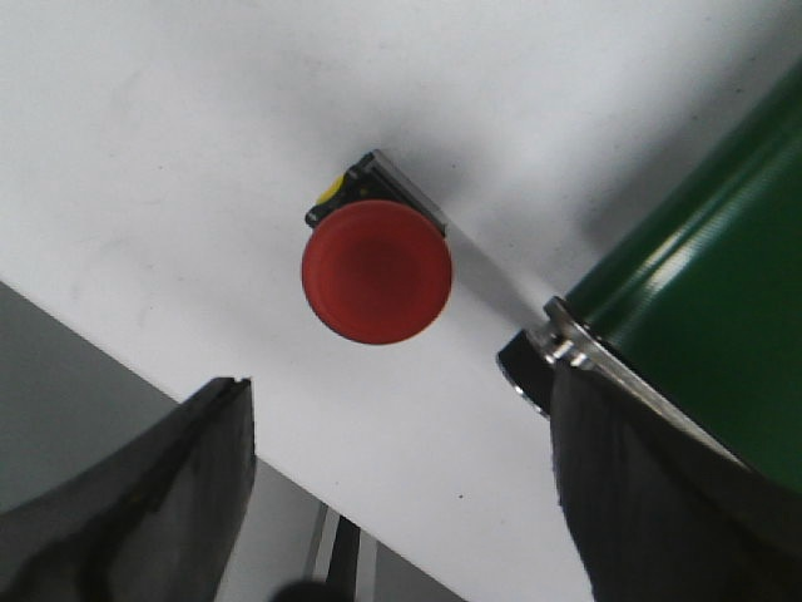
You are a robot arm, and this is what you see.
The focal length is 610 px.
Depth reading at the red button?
Approx. 153 millimetres.
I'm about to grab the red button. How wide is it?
Approx. 38 millimetres.
